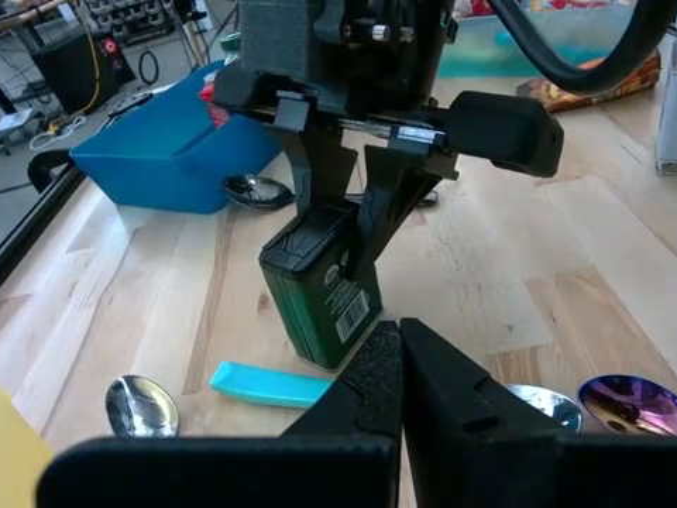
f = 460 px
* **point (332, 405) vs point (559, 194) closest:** point (332, 405)
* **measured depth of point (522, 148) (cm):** 17.2
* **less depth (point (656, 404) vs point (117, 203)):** point (656, 404)
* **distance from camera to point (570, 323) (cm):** 24.2
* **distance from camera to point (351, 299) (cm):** 25.5
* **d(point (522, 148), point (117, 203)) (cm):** 46.3
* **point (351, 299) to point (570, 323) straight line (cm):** 12.0
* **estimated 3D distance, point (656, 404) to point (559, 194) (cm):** 18.5
